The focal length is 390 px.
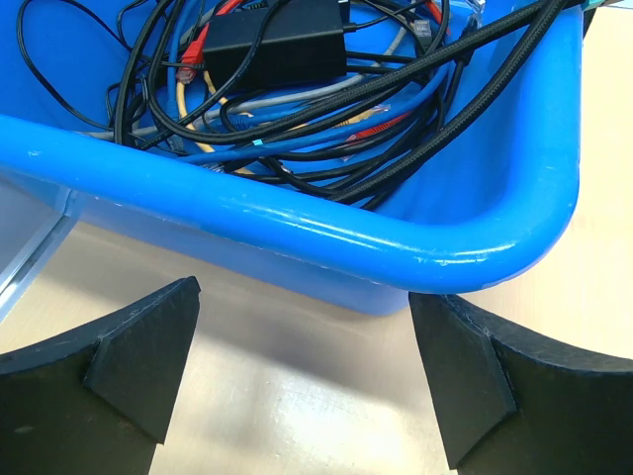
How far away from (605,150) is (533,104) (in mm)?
196

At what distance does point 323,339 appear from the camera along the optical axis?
212 millimetres

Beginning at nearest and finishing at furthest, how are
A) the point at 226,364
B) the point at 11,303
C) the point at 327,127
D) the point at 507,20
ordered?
the point at 507,20, the point at 226,364, the point at 327,127, the point at 11,303

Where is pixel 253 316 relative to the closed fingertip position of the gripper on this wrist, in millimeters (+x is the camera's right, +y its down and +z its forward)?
(-32, 26, 72)

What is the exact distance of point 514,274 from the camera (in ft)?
0.31

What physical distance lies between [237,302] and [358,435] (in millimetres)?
97

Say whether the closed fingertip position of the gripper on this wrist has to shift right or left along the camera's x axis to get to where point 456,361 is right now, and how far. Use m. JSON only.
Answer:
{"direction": "right", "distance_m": 0.043}

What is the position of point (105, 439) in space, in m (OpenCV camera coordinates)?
(-0.049, 0.045, 0.087)

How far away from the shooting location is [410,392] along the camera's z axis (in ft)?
0.64

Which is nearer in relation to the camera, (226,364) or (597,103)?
(226,364)

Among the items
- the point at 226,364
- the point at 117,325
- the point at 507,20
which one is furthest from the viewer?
the point at 226,364

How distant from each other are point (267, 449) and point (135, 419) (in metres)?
0.10

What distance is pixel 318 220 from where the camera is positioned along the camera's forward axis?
100 millimetres

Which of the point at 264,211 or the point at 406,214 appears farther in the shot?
the point at 406,214

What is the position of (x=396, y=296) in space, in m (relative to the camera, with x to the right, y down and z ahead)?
(0.035, 0.024, 0.175)

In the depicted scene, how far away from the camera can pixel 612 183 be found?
0.25 meters

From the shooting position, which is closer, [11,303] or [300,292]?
[300,292]

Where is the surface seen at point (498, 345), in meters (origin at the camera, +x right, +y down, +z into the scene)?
(0.038, 0.022, 0.081)

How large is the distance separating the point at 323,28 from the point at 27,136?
226 millimetres

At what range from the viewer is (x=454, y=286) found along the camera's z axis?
9.5cm

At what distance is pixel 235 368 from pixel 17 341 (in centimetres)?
13.3

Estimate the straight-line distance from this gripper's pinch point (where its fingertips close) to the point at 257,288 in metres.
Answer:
0.09

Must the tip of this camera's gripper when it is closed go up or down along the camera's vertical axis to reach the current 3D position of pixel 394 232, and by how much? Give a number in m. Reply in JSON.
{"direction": "up", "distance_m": 0.019}

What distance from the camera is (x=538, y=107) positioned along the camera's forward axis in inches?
4.67

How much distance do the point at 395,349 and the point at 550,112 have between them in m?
0.14

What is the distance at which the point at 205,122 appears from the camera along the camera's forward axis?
0.930 feet

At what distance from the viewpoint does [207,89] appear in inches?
12.09
